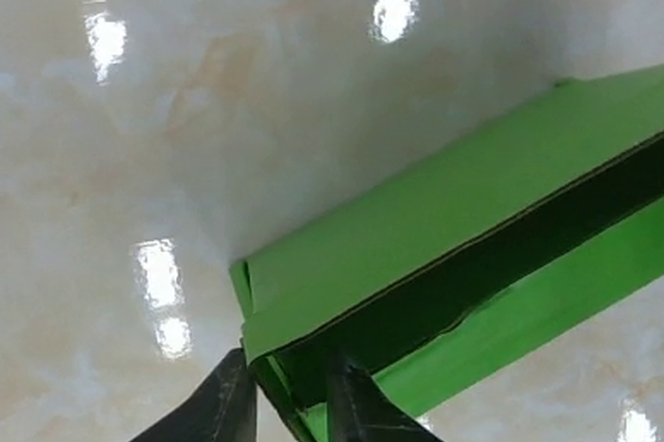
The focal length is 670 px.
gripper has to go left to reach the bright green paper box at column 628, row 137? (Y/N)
N
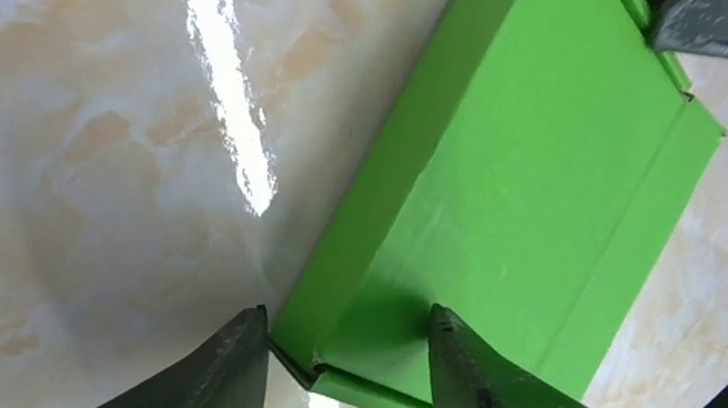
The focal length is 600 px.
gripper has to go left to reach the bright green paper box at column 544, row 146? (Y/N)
N
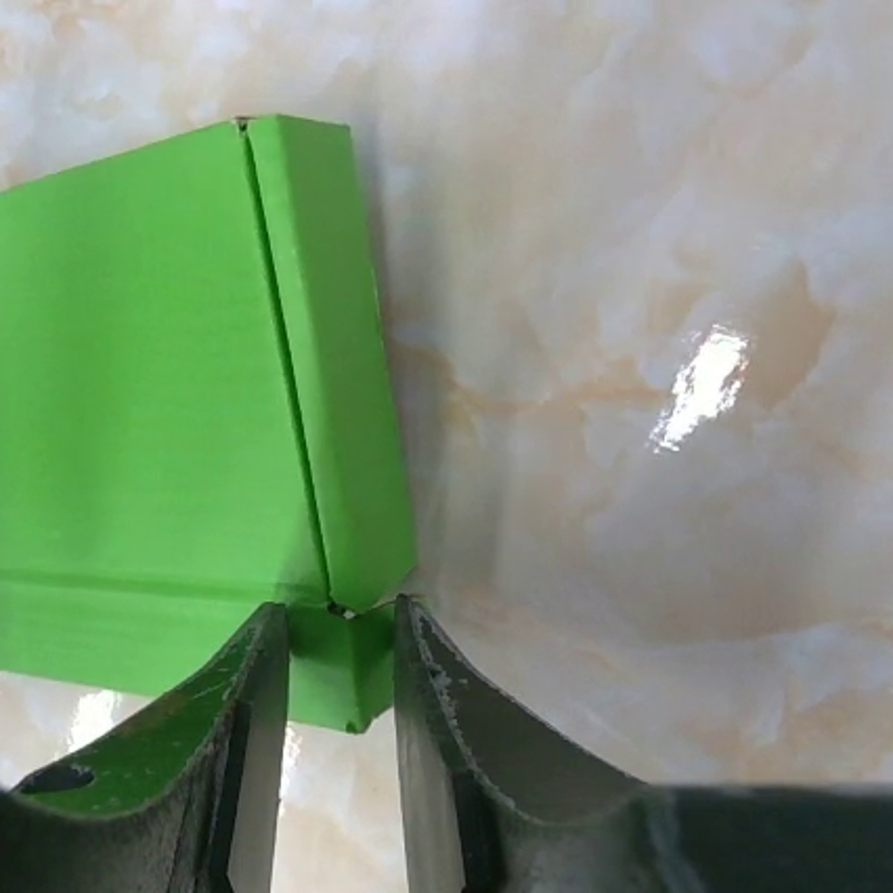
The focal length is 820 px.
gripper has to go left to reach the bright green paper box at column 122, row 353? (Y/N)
Y
